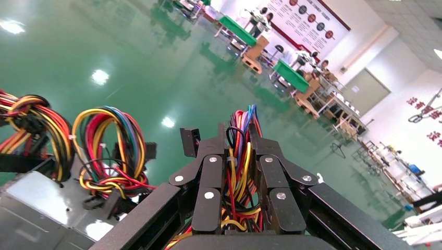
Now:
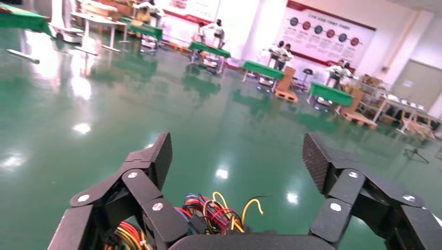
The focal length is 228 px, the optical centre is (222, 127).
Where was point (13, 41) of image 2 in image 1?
out of view
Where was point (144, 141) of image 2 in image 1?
[93, 64]
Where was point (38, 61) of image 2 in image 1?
out of view
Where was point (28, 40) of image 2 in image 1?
out of view
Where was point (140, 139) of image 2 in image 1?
[87, 60]
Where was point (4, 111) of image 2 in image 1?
out of view
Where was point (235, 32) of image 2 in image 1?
out of view
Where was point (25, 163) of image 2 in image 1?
out of view
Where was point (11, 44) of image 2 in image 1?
out of view
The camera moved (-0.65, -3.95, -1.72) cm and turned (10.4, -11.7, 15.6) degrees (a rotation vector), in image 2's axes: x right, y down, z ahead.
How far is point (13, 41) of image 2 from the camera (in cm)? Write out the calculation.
Match in image 1: out of view, so can't triangulate
Depth by eye ≈ 294.9 cm
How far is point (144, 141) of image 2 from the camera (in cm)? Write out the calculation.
Match in image 1: (93, 64)
Lens distortion: small
With the camera's turn undone = (93, 64) rotated by (-10.4, 11.7, -15.6) degrees = (145, 137)
Disparity in y = 137 - 141 = -4 px, too small to triangulate
Depth by eye ≈ 203.9 cm
